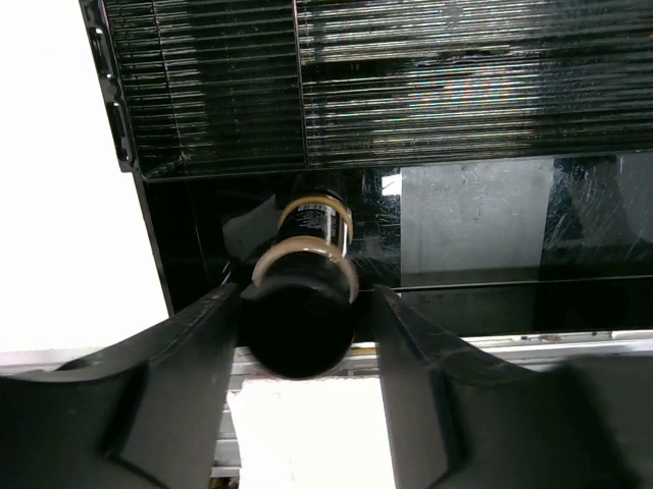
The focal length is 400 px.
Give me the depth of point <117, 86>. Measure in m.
around 0.160 m
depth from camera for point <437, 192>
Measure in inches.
around 8.6 in
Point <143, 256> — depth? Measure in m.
around 0.245 m
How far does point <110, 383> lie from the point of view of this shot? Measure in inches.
around 2.4 in
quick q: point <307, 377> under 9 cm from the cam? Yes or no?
no
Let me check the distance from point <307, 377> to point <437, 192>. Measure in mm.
around 130 mm
